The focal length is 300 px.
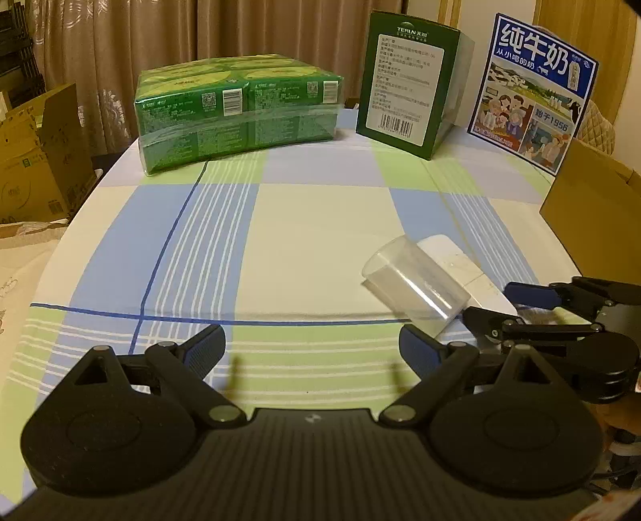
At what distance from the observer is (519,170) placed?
0.442 meters

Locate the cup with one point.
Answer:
(416, 284)

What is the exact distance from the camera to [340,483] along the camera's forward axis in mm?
41

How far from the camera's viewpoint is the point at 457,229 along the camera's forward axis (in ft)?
0.957

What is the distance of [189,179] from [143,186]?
0.057 metres

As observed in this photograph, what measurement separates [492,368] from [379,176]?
0.303m

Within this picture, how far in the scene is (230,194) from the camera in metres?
0.299

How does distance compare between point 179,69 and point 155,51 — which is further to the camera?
point 155,51

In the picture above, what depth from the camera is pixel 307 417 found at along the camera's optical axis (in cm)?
5.9

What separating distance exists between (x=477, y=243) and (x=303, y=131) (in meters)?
0.258

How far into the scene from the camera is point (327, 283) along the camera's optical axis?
228mm

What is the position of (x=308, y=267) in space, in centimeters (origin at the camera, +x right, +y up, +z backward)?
(-0.4, -1.0, -23.8)

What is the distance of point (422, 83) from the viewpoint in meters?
0.335

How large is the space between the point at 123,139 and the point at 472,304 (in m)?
1.600

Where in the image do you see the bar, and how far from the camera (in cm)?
(460, 268), 22.5 cm

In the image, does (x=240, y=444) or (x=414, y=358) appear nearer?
(x=240, y=444)

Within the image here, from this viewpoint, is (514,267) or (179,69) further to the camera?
(179,69)

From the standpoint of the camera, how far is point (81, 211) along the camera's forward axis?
0.262 m

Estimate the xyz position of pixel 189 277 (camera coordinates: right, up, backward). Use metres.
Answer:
(-0.097, -0.017, -0.220)
